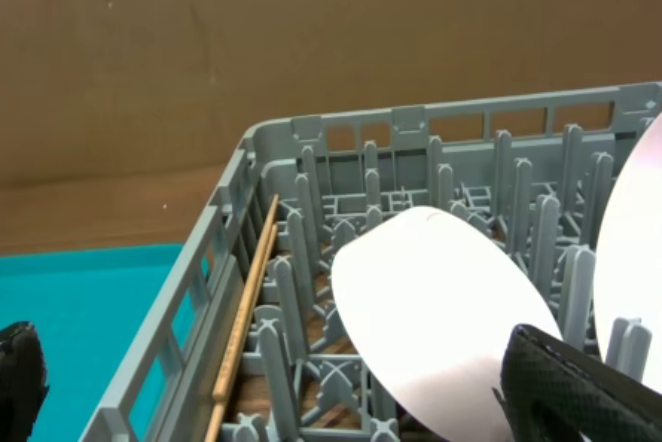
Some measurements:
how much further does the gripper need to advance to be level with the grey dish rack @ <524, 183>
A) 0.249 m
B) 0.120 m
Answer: A
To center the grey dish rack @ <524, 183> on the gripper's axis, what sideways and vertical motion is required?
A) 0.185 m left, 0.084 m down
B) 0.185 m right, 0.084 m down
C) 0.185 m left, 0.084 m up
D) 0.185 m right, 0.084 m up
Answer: B
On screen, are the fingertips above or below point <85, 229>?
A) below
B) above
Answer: A
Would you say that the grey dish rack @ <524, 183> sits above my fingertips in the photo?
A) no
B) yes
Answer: B
